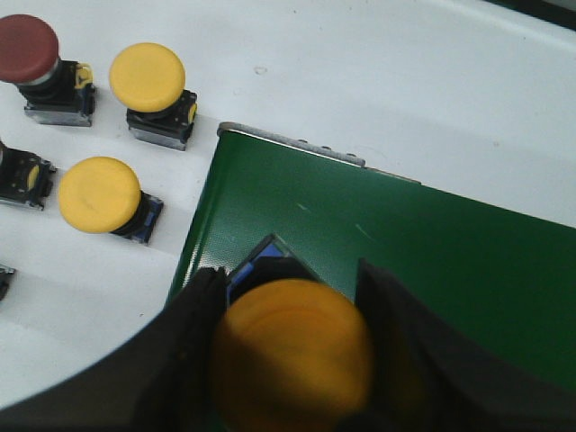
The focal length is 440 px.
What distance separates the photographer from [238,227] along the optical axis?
22.3cm

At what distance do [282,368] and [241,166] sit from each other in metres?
0.146

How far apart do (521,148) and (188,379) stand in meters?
0.317

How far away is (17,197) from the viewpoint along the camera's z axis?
0.816 feet

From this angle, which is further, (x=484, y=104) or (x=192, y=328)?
(x=484, y=104)

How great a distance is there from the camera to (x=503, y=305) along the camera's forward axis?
23.0cm

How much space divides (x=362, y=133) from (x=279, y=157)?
0.105m

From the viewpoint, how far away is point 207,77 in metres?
0.313

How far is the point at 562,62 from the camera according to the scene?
0.351 metres

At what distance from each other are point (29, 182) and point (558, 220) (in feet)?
1.136

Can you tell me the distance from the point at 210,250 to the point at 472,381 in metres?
0.164

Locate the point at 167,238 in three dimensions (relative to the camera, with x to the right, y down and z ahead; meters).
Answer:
(-0.078, 0.028, 0.285)

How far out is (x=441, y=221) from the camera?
0.775 feet

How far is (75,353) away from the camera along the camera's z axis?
0.869 feet

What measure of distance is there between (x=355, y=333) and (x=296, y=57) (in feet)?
0.854

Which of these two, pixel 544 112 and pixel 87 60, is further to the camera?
pixel 544 112

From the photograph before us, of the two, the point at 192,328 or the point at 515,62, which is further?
the point at 515,62

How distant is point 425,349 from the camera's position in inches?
3.22

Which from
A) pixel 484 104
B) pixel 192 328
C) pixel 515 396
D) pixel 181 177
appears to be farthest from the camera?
pixel 484 104

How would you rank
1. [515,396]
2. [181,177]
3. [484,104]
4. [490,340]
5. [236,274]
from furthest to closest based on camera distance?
1. [484,104]
2. [181,177]
3. [490,340]
4. [236,274]
5. [515,396]

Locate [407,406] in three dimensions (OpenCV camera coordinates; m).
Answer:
(0.023, 0.041, 0.086)

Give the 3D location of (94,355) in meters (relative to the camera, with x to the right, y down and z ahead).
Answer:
(-0.116, 0.095, 0.266)

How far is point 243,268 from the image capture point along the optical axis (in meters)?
0.152
